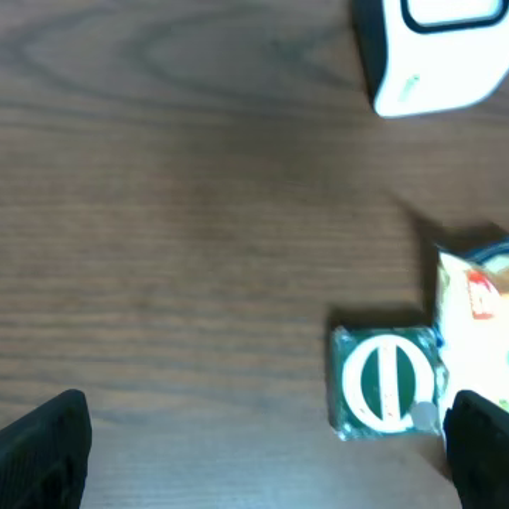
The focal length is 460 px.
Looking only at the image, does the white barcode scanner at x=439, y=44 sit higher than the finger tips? yes
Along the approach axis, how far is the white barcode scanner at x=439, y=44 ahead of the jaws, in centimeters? 22.9
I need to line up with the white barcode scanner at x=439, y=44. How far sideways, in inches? right 4.1
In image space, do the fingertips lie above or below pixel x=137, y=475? above
